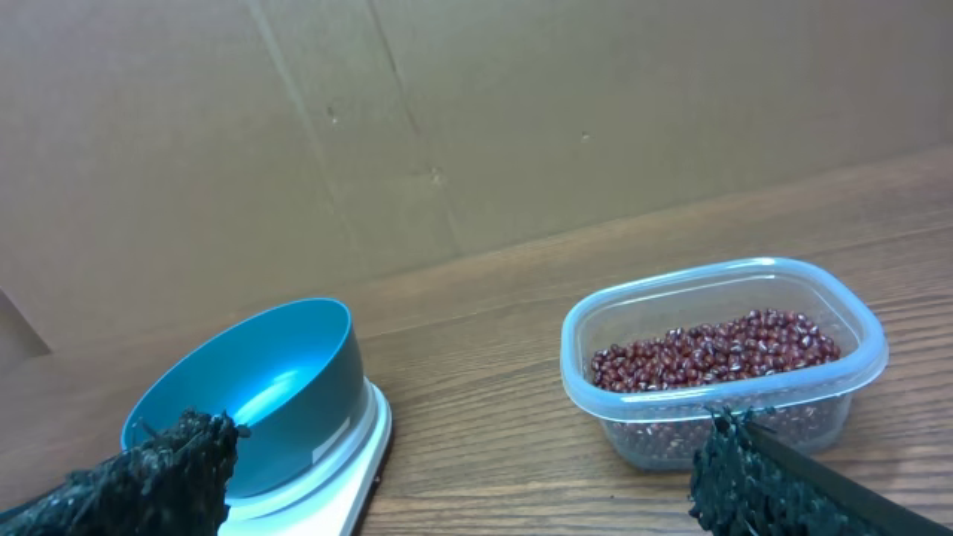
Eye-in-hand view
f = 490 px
wrist-cam end effector alignment to the white scale @ (313, 506): Left 4 inches, then down 8 inches.
the blue bowl @ (276, 372) horizontal offset from tool tip: Left 7 inches.
the white scale @ (313, 506) along-axis offset from the gripper tips: 6 inches.
